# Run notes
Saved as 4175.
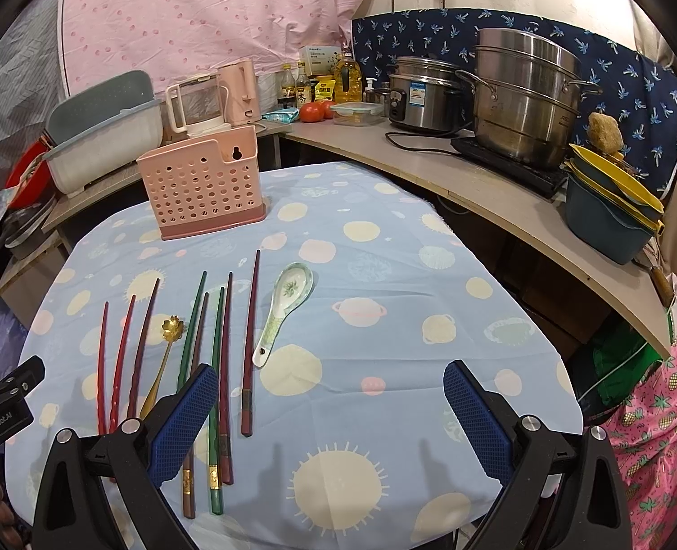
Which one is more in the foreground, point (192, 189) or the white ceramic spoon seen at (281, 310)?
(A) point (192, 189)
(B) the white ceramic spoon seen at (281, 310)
(B) the white ceramic spoon seen at (281, 310)
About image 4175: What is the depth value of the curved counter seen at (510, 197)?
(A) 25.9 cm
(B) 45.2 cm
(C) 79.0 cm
(B) 45.2 cm
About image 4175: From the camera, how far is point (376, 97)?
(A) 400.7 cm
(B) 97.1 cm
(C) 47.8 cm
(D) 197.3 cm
(B) 97.1 cm
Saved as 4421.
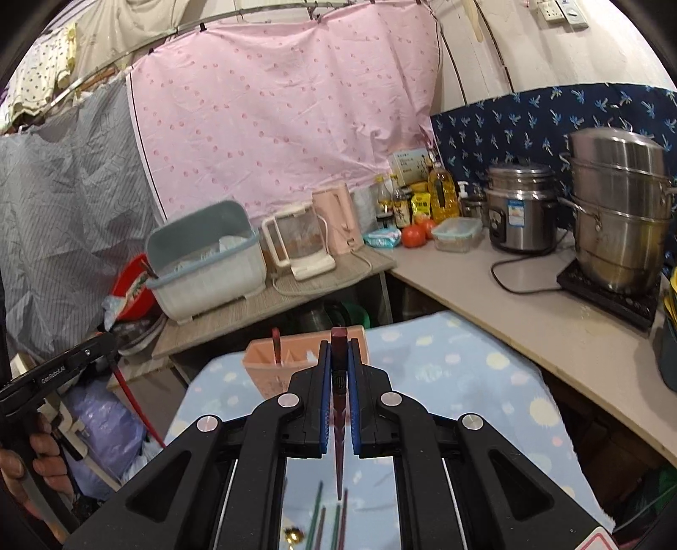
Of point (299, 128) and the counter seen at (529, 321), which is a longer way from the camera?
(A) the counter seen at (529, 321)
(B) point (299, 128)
(B) point (299, 128)
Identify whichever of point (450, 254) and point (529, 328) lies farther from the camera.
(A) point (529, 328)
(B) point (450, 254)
(B) point (450, 254)
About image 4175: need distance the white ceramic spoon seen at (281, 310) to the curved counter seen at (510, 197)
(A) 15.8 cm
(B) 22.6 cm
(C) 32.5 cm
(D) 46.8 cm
(D) 46.8 cm
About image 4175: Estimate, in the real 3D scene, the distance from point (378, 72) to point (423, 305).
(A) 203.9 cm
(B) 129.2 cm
(B) 129.2 cm
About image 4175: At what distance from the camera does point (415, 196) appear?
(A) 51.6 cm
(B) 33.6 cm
(A) 51.6 cm
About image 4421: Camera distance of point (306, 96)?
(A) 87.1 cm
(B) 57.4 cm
(A) 87.1 cm
